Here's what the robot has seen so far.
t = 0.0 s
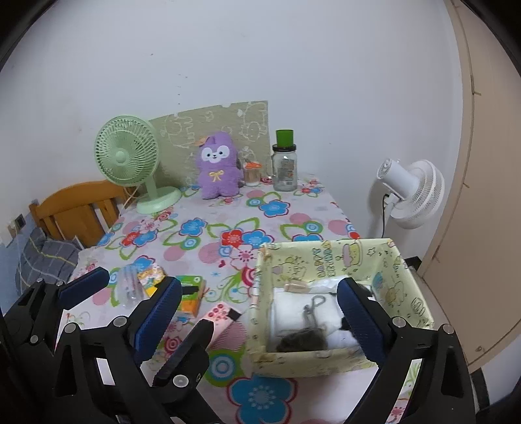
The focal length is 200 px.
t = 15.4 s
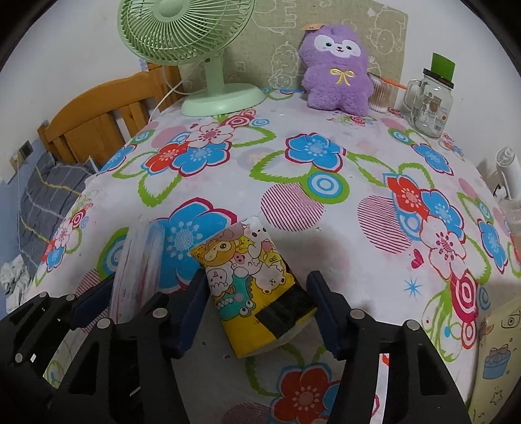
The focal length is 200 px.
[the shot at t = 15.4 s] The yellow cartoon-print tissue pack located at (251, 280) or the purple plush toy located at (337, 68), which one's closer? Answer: Going with the yellow cartoon-print tissue pack.
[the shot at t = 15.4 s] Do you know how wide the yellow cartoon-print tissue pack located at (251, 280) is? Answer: Close to 1.8 inches.
